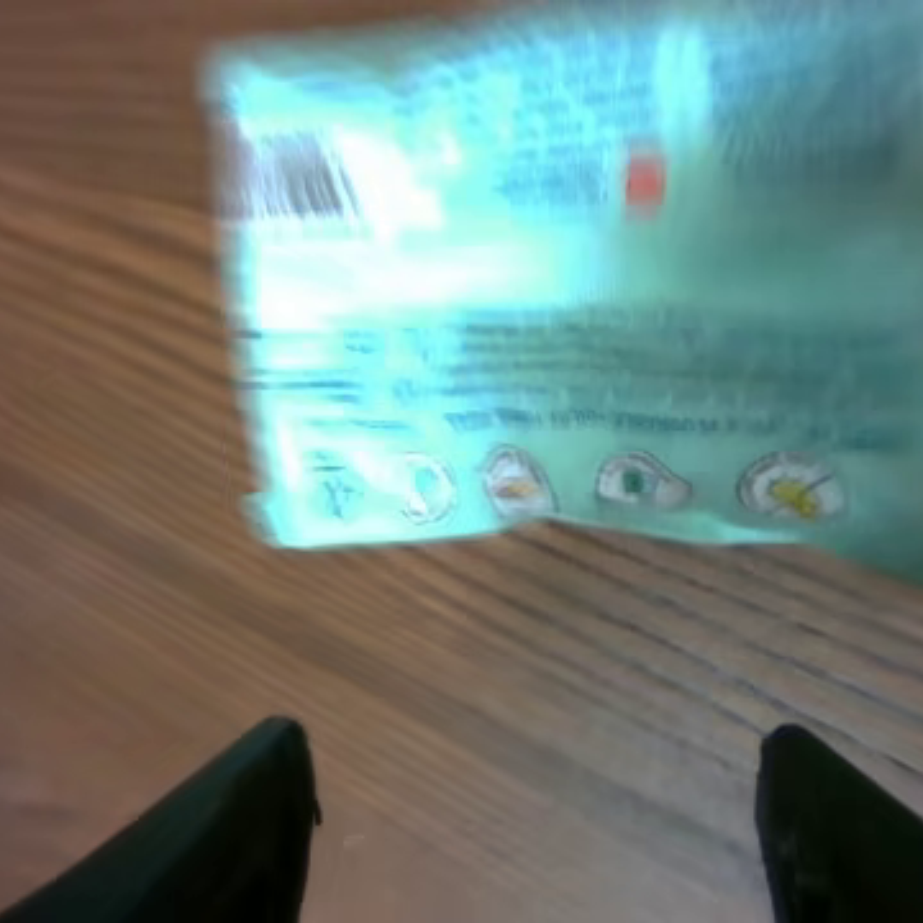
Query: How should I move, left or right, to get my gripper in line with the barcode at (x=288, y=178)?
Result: left
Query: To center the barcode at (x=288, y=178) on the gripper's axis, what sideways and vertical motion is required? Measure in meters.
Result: 0.037 to the left, 0.058 up
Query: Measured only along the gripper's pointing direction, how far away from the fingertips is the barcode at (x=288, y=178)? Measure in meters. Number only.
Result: 0.056
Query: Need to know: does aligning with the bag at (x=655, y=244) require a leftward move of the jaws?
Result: No
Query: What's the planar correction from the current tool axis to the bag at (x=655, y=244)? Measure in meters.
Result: 0.014 to the right, 0.052 up
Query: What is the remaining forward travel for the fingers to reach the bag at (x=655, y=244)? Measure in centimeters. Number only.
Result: 3.7
